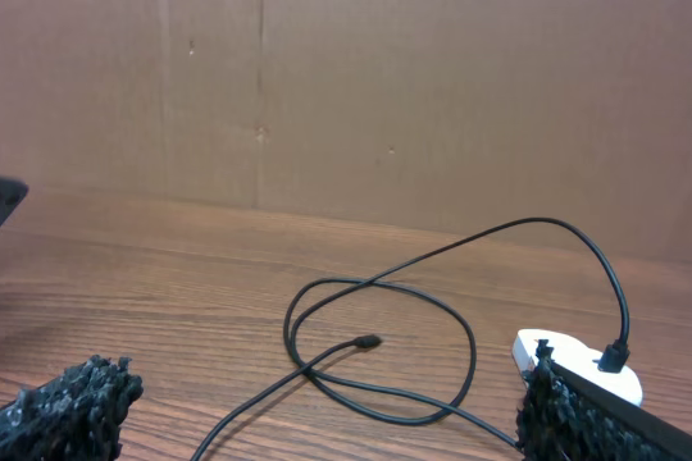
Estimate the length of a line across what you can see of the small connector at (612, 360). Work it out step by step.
Real size ≈ 2.3 cm
Endpoints: (607, 372), (621, 343)
Size in the image = √((621 − 607)² + (372 − 343)²) = 32 px
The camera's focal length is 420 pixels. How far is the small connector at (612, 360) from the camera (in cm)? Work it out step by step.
Distance from the camera = focal length × real size ÷ size in the image = 420 × 2.3 ÷ 32 = 30.2 cm
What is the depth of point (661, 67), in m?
0.51
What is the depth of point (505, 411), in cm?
32.6
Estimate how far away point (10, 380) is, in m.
0.32
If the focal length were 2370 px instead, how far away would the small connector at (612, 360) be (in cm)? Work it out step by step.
Distance from the camera = focal length × real size ÷ size in the image = 2370 × 2.3 ÷ 32 = 170.3 cm
